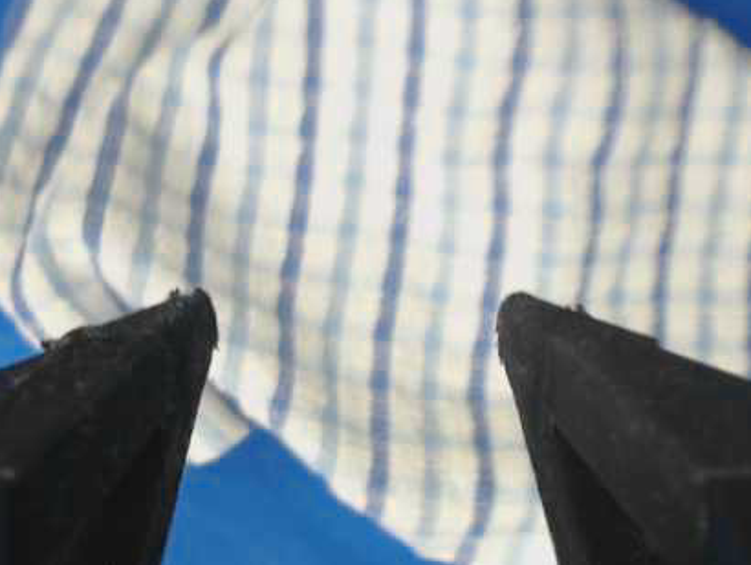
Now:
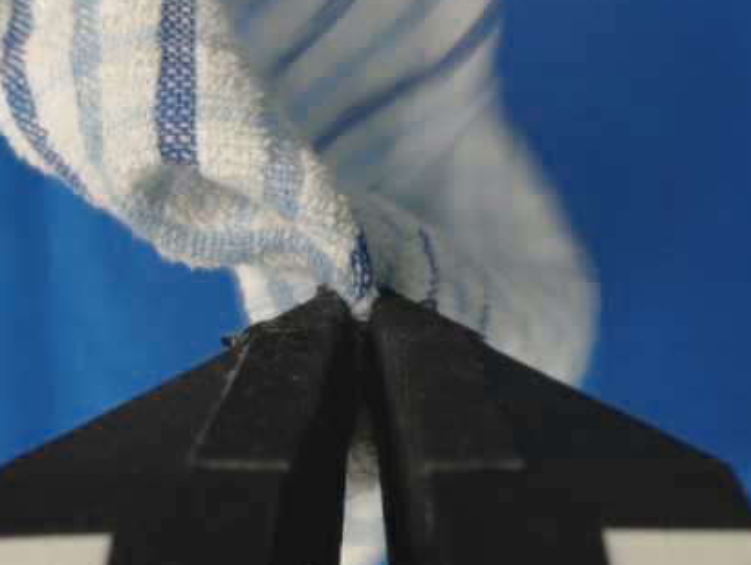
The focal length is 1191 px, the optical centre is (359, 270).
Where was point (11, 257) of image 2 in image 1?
out of view
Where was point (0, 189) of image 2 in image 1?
out of view
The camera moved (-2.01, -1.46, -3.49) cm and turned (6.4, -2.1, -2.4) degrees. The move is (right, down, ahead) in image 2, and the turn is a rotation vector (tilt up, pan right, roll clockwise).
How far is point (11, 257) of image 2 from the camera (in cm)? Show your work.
In image 1: out of view, so can't triangulate
Estimated depth: about 35.6 cm
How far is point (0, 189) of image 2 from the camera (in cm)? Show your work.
In image 1: out of view, so can't triangulate
Estimated depth: about 35.8 cm
